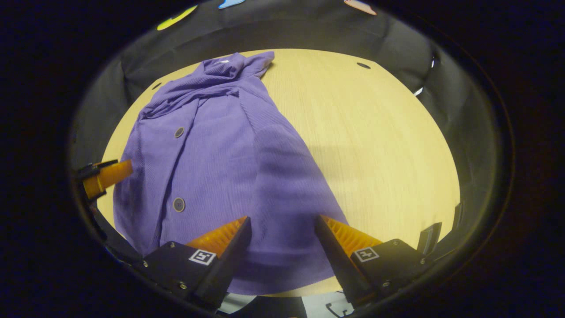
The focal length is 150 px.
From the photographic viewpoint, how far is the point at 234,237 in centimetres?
9.7

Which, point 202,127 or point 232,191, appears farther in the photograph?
point 202,127

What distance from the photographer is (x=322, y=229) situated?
11.3 centimetres

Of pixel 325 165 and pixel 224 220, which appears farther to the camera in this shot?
pixel 325 165

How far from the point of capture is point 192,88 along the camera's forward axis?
8.29 inches

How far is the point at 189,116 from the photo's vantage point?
198mm

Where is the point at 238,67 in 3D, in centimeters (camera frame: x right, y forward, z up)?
(-8.5, 20.1, 20.2)

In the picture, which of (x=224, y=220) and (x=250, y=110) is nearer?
(x=224, y=220)

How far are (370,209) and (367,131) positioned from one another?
0.448 ft

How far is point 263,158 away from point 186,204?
122 millimetres

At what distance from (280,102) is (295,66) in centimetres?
19.4

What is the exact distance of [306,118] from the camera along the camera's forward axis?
0.683ft

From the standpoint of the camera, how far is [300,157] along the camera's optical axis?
16.0 centimetres

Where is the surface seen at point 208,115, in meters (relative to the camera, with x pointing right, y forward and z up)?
(-0.126, 0.203, 0.091)

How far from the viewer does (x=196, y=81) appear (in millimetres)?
199

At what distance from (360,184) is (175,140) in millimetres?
284

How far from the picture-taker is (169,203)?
0.14 m
